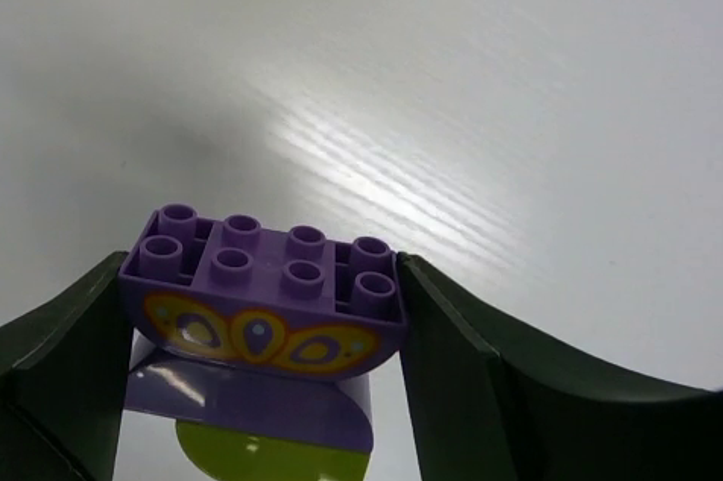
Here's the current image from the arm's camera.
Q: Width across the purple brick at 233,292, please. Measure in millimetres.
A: 32
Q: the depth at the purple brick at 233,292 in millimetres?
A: 124
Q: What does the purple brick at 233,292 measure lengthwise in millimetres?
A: 61
